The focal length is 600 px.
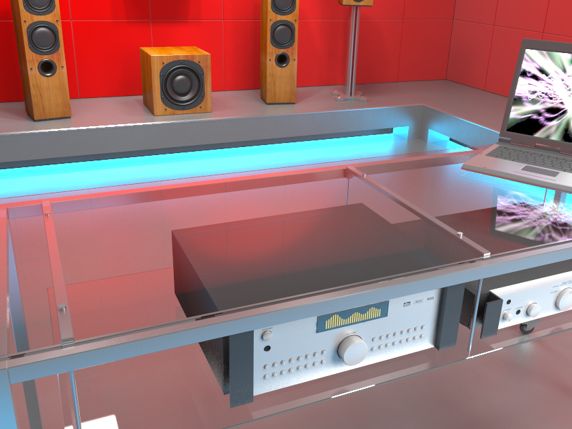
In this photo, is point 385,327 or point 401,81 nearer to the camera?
point 385,327

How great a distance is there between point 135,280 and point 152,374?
8.5 inches

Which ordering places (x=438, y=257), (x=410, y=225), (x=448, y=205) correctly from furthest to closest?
(x=448, y=205) > (x=410, y=225) > (x=438, y=257)

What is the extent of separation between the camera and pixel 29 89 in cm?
335

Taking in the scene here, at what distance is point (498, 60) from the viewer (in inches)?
177

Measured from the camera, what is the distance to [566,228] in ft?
3.63

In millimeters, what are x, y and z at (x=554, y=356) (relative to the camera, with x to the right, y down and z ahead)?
(859, 454, 1888)

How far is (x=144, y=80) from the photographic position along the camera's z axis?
3749 millimetres

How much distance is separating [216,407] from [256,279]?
222mm

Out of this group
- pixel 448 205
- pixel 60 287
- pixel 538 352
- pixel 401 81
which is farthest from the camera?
pixel 401 81

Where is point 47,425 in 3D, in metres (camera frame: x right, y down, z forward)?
(-0.62, 0.55, 1.57)

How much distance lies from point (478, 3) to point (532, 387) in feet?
12.1

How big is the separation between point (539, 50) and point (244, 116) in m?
2.34

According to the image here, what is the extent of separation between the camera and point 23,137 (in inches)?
126

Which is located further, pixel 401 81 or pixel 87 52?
pixel 401 81

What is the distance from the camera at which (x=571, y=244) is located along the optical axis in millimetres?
1080

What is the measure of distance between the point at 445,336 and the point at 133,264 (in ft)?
1.83

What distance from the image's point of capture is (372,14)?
4.60m

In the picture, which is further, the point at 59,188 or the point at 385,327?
the point at 59,188

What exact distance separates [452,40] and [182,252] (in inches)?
179

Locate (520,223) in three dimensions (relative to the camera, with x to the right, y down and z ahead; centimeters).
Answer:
(45, 2, 112)

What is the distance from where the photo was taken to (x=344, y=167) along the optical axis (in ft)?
4.62

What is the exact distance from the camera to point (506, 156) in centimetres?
146
